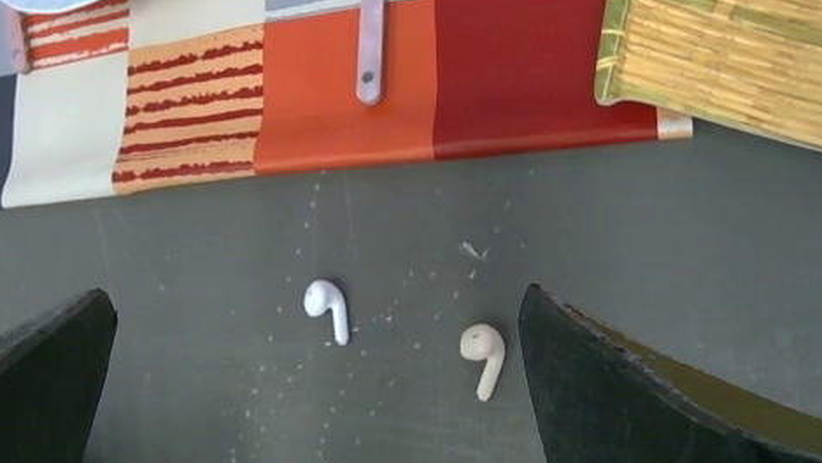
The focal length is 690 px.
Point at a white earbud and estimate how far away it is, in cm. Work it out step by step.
Pixel: (482, 344)
Edge pixels: (482, 325), (482, 400)
Apparent size = 400 - 325 = 75 px
Real size: about 3.3 cm
Distance = focal length * real size / apparent size = 690 * 3.3 / 75 = 30.4 cm
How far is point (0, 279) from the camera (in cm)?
42.0
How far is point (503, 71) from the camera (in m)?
0.306
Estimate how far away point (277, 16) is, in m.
0.361
